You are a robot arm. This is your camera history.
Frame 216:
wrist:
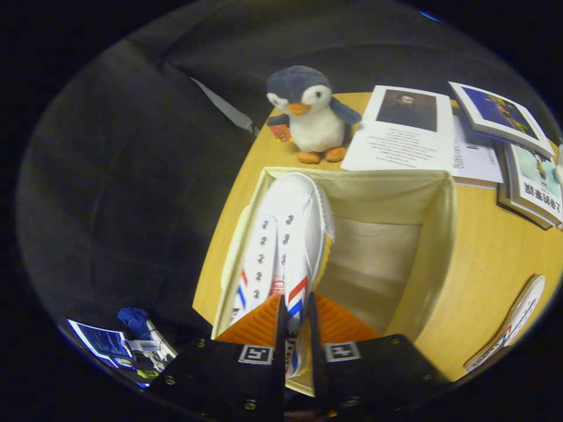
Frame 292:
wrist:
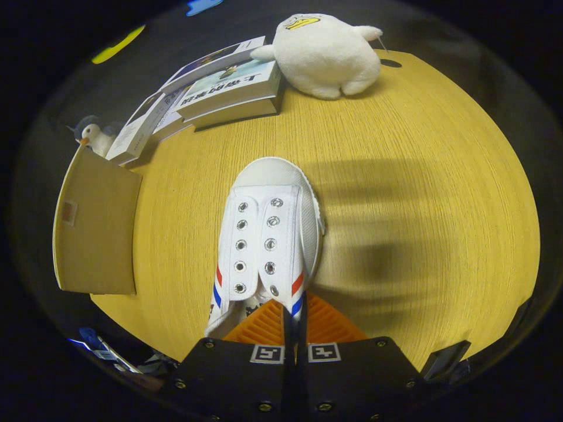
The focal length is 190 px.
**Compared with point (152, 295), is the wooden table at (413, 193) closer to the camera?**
yep

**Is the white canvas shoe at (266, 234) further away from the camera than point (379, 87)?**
nope

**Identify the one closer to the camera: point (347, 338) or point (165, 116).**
point (347, 338)

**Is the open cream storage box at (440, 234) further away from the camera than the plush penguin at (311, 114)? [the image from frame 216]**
nope

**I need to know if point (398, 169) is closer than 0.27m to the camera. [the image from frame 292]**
yep

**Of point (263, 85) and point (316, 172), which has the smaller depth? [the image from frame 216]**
point (316, 172)

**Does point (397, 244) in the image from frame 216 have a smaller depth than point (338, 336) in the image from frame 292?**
nope

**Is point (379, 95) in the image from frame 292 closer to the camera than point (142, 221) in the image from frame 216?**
yep

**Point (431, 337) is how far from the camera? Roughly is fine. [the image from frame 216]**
around 0.17m

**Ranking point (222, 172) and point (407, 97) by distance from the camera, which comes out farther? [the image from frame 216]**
point (222, 172)

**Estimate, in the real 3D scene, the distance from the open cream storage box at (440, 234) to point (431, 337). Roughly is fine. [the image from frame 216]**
around 0.23m

